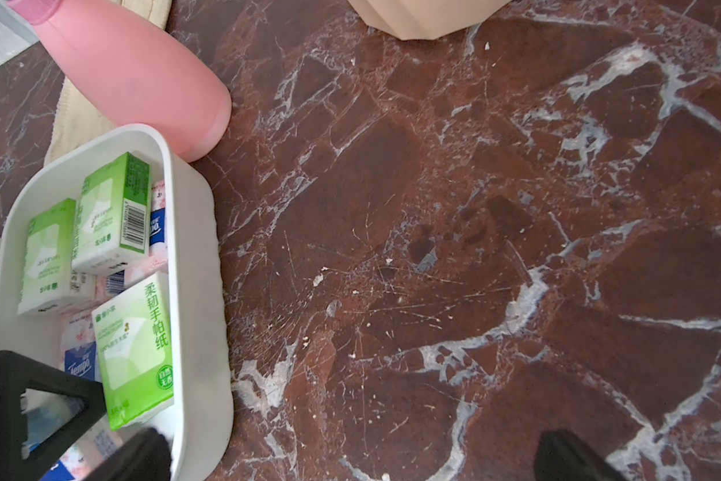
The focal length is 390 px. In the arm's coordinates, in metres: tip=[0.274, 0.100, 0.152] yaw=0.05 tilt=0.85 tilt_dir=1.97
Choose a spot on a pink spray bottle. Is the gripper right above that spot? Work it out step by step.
Pink spray bottle: pixel (123, 49)
Where the gripper would land: (446, 397)
Error right in the picture ≈ -0.188 m
Error up in the picture ≈ 0.207 m
Picture right, in the arm's axes = (cos(yaw), sin(yaw)) = (cos(0.05), sin(0.05)) = (0.999, 0.050)
Picture up, in the arm's axes = (-sin(yaw), cos(yaw)) = (-0.050, 0.999)
Move = error right × picture right + error up × picture up = -0.188 × (0.999, 0.050) + 0.207 × (-0.050, 0.999) = (-0.198, 0.197) m
New position = tip + move = (0.274, 0.100) + (-0.198, 0.197) = (0.076, 0.297) m
Distance to move = √((-0.198)² + 0.197²) = 0.279 m
Lined up (within 0.02 m)? 0.279 ≥ 0.02, so no
